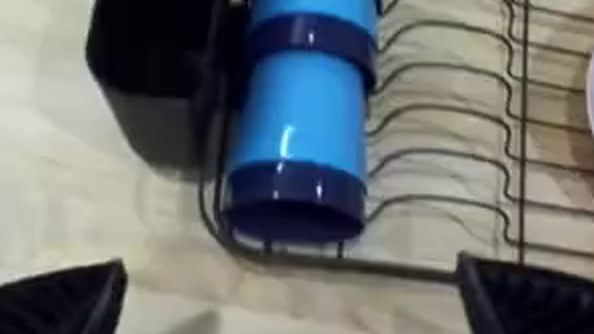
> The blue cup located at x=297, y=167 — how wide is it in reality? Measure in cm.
6.4 cm
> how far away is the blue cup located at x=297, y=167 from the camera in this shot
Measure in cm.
34.9 cm
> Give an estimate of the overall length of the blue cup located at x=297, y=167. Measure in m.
0.103 m
